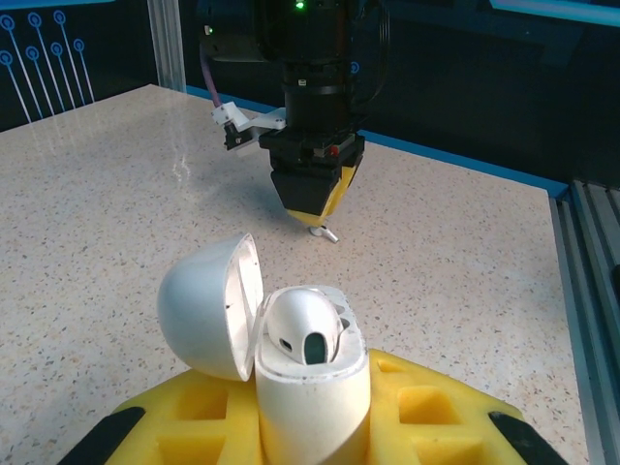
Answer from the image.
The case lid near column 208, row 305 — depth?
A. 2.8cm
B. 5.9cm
B
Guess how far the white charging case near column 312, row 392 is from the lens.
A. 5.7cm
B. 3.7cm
A
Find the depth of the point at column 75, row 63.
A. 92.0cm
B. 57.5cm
B
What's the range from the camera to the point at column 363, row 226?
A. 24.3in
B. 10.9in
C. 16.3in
C
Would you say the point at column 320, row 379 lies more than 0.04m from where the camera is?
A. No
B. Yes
B
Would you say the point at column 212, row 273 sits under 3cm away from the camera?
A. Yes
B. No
B
